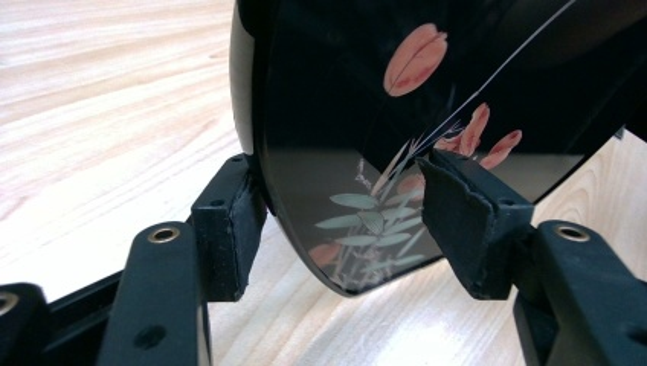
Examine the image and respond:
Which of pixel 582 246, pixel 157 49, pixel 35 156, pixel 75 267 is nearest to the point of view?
pixel 582 246

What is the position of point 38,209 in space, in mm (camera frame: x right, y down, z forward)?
(-144, 13, 167)

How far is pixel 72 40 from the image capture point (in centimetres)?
24.2

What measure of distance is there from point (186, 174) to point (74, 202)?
0.058 m

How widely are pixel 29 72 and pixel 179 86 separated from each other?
90 mm

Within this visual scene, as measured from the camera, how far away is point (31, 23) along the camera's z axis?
0.241 m

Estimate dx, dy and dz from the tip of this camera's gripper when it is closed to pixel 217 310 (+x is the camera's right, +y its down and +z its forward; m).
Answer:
(-0.062, 0.060, 0.050)

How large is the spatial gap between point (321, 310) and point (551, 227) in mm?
130

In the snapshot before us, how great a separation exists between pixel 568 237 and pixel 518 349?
164 mm

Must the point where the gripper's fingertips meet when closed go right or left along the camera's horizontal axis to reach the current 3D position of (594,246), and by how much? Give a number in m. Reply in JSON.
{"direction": "right", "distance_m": 0.044}

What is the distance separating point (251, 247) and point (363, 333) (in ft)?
0.373

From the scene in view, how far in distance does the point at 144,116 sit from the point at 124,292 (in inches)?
7.58

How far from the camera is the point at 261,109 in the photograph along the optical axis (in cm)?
6.4

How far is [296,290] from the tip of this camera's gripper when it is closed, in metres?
0.090

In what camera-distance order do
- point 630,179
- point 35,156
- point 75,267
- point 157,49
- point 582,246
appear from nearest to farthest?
point 582,246 < point 75,267 < point 35,156 < point 157,49 < point 630,179

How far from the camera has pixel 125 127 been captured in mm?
210

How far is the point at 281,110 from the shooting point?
6.6cm

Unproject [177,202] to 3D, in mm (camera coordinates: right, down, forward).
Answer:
(-83, 11, 189)

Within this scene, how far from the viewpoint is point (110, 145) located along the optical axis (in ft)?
0.653

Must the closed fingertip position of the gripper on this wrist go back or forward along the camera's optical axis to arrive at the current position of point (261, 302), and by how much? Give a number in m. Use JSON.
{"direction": "forward", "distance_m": 0.058}

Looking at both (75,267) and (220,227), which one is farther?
(75,267)

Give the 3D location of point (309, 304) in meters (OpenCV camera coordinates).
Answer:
(-0.008, 0.064, 0.175)

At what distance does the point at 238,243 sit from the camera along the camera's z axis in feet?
0.262

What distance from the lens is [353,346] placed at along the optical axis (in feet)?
0.553

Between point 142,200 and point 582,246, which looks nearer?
point 582,246

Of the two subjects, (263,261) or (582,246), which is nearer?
(582,246)

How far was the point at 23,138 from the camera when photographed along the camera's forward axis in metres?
0.187
